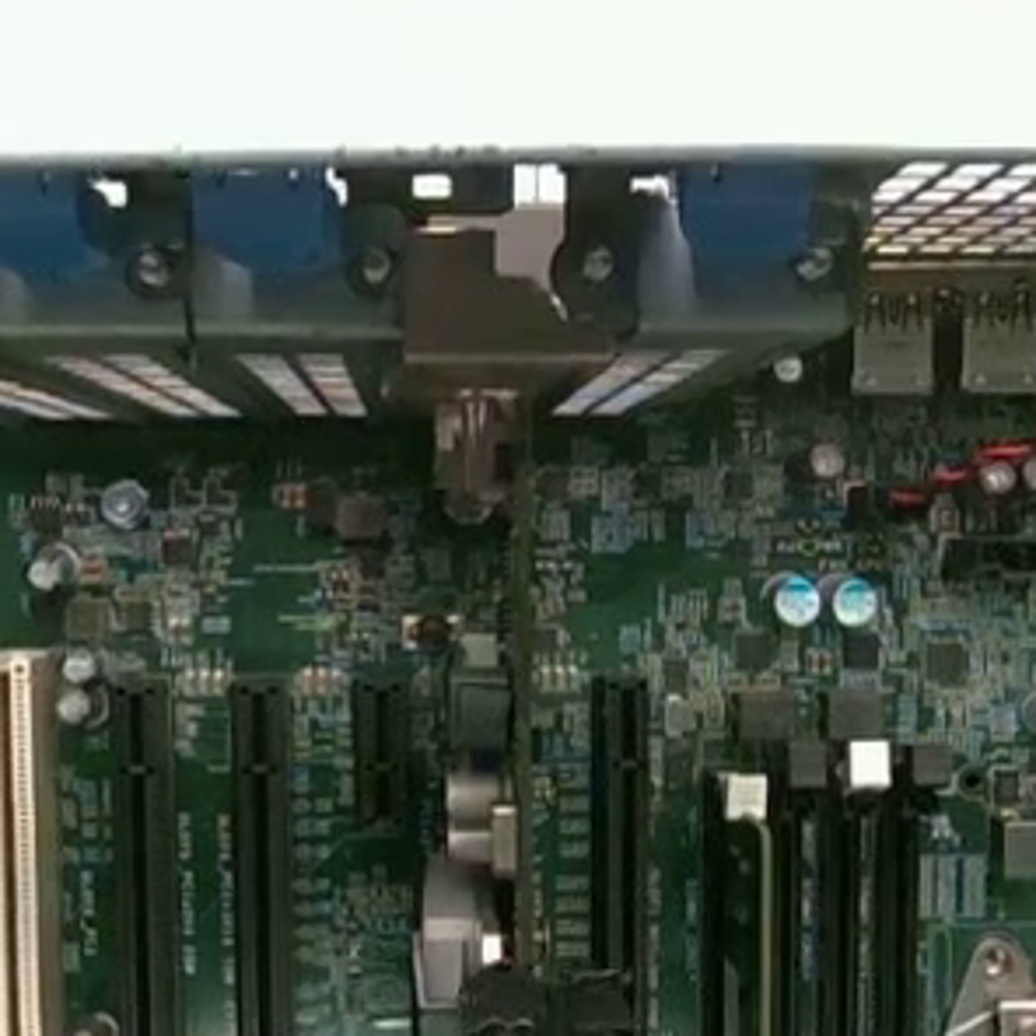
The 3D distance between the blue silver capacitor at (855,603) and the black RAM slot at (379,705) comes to 8 cm.
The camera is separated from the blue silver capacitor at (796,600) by 23 cm.
